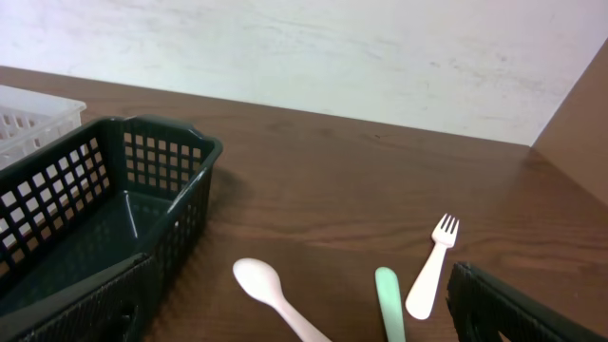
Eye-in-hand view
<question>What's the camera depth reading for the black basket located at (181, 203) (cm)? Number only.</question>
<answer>23</answer>
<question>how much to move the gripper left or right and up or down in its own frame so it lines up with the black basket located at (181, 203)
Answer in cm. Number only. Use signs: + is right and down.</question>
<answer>(-9, 5)</answer>
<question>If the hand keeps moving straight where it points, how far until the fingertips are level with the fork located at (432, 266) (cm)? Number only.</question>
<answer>18</answer>
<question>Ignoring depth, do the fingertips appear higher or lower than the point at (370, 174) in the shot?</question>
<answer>lower</answer>
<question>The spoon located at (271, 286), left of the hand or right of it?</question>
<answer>left</answer>
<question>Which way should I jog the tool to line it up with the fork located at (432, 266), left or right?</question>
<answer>right</answer>
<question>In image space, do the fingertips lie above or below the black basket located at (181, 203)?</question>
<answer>below</answer>
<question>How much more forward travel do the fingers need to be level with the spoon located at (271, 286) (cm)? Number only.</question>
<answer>13</answer>
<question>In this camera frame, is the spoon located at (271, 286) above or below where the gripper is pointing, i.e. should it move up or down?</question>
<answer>down</answer>
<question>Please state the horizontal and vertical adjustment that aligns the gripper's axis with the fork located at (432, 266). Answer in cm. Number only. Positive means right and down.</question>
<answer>(14, 15)</answer>
